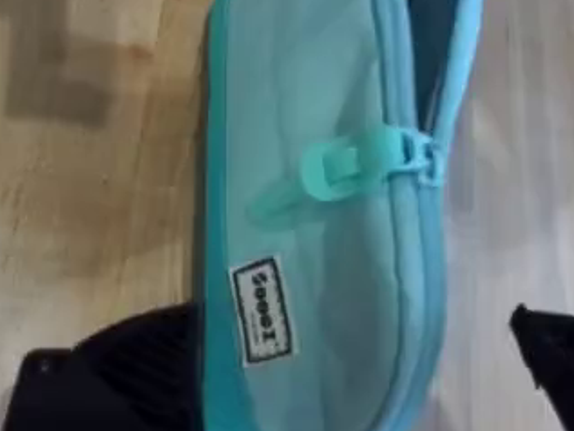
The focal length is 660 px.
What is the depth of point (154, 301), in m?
0.253
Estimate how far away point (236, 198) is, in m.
0.226
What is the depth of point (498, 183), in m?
0.322
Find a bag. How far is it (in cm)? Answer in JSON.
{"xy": [343, 35], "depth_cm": 19.9}
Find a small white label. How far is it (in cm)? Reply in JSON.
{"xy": [258, 281], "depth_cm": 21.3}
